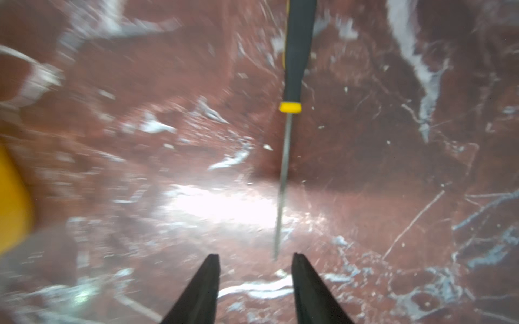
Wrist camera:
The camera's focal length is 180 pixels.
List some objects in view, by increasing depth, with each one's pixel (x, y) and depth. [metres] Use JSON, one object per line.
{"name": "black yellow screwdriver", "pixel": [301, 13], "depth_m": 0.093}
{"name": "yellow object", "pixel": [292, 107], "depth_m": 0.106}

